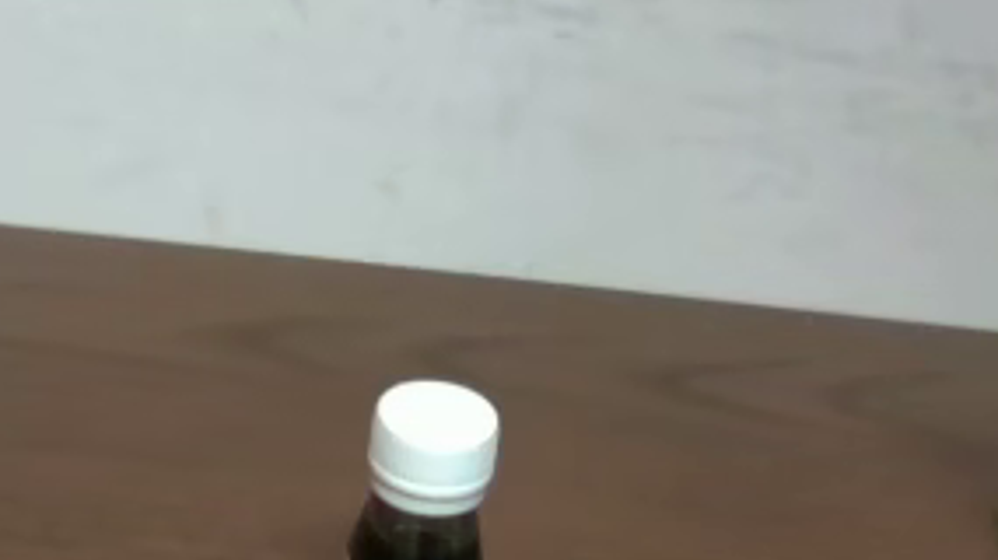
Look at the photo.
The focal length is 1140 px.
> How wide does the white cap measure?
28 mm.
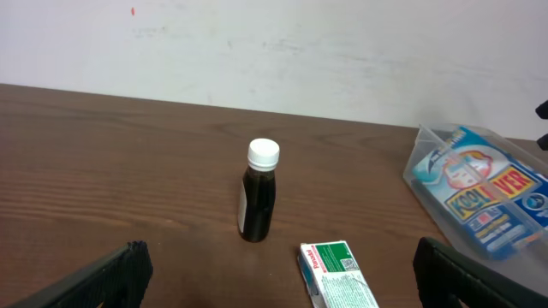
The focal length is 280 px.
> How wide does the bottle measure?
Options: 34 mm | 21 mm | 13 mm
34 mm
